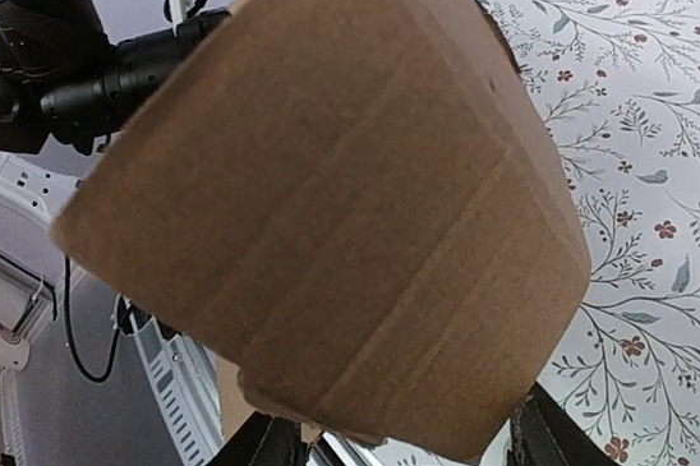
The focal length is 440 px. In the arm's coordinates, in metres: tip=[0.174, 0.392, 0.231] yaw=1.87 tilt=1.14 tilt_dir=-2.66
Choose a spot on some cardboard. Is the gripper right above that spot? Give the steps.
Cardboard: pixel (378, 293)
Spot straight below the gripper: (404, 399)
Offset right in the image: about 0.014 m (measured parallel to the ground, though from here the point appears left of the landing spot)
Offset up in the image: about 0.008 m
Image right, in the arm's axes = (cos(yaw), sin(yaw)) = (cos(1.87), sin(1.87)) = (-0.295, 0.956)
Image up, in the arm's axes = (-sin(yaw), cos(yaw)) = (-0.956, -0.295)
Move = offset right * image right + offset up * image up = 0.014 * (-0.295, 0.956) + 0.008 * (-0.956, -0.295) = (-0.012, 0.011) m
Target = tip + move = (0.174, 0.392) + (-0.012, 0.011) = (0.162, 0.403) m
Length of the move = sqrt((-0.012)^2 + 0.011^2) = 0.016 m
Lined up (within 0.02 m)? 0.016 < 0.02, so yes
